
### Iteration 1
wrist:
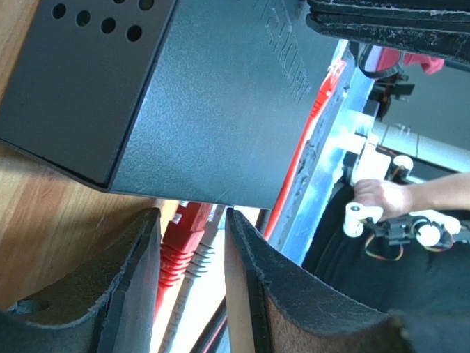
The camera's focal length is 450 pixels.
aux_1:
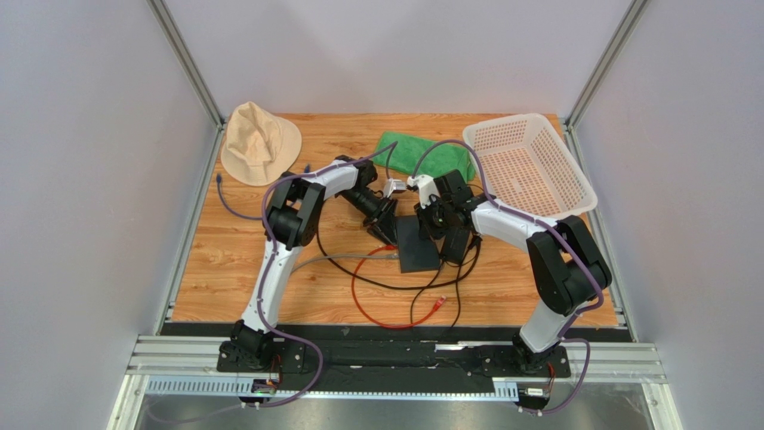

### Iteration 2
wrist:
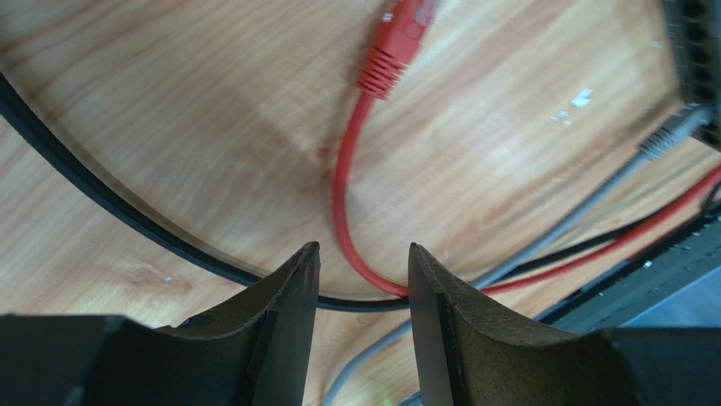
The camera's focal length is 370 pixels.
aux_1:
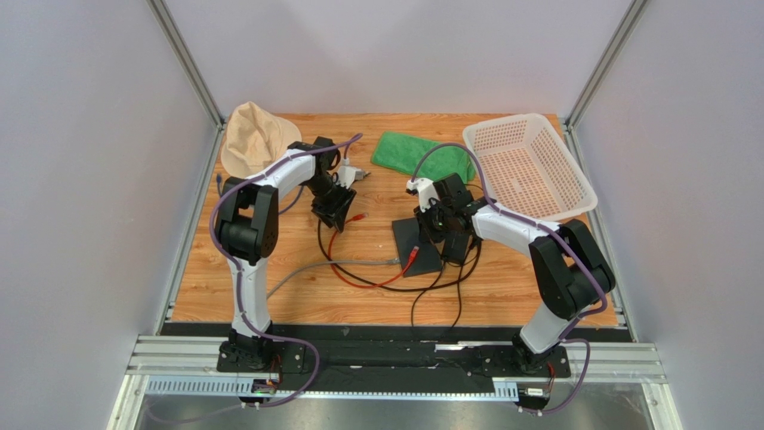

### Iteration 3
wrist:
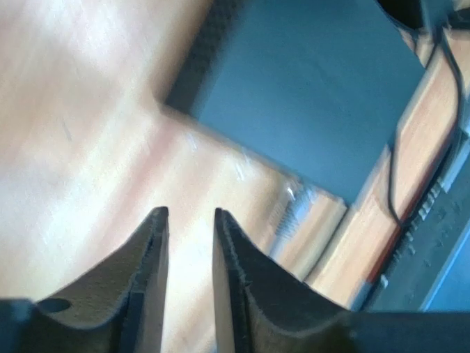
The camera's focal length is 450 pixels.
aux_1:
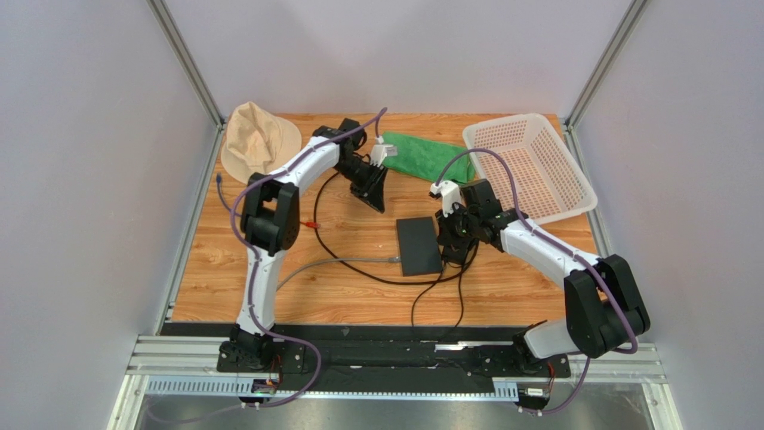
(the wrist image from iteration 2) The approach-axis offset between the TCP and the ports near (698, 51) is 8 cm.
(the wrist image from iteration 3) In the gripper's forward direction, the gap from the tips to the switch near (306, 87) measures 9 cm.
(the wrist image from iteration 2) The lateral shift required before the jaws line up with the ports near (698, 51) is 15 cm to the right.
